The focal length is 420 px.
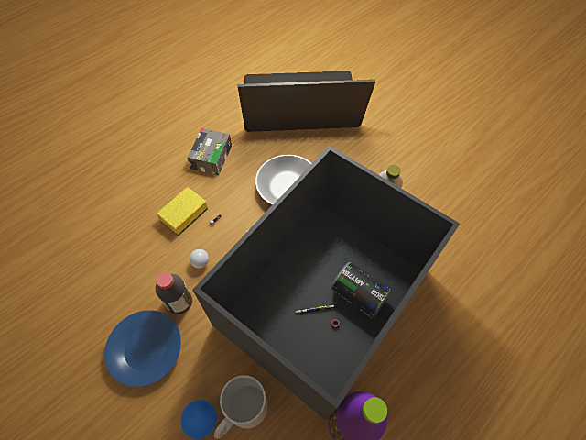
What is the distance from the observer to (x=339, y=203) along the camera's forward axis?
3.270ft

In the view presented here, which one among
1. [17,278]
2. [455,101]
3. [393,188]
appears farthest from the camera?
[455,101]

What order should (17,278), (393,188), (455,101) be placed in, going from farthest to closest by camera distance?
(455,101) > (17,278) > (393,188)

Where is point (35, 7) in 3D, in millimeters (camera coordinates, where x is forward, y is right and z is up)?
(1441, -883, 726)

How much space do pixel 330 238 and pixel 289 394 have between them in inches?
14.18

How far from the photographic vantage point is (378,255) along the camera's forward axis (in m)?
0.988

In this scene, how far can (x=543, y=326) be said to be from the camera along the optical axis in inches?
35.85

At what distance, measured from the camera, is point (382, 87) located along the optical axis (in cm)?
126.7

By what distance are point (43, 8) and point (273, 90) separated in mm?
1010

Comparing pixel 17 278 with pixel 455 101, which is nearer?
pixel 17 278

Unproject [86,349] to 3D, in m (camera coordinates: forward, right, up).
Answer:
(0.877, -0.431, -0.270)

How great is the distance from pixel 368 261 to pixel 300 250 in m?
0.160

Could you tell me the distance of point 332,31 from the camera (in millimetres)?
1394

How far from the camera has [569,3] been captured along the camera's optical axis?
1.483 meters

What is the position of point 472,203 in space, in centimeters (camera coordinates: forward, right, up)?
(106.6, 45.6, 4.3)

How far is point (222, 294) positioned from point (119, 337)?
0.828ft

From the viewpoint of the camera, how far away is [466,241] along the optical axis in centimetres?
101.2

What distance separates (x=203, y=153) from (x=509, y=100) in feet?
2.970

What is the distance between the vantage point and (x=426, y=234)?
0.859 metres

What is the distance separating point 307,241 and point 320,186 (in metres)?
0.140

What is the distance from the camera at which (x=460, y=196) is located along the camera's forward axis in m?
1.075

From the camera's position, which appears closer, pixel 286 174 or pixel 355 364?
pixel 355 364
